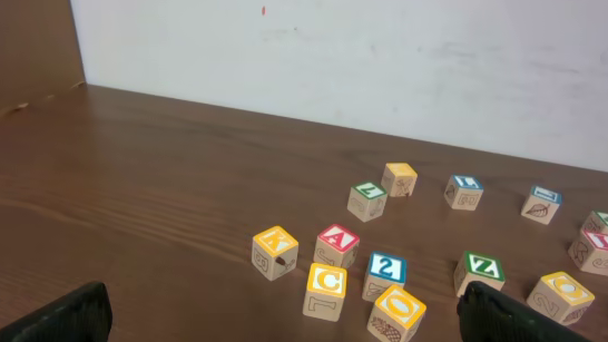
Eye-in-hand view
Seen from the hand camera, aiming at the block seen at x=399, y=309 calls for a shift down.
For alignment with the yellow-faced cube seen at x=399, y=179, the direction of travel is right.
From the hand's current position, the block seen at x=399, y=309 is to the right.
Measured against the claw, the wooden cube seen at x=560, y=297 lies right.
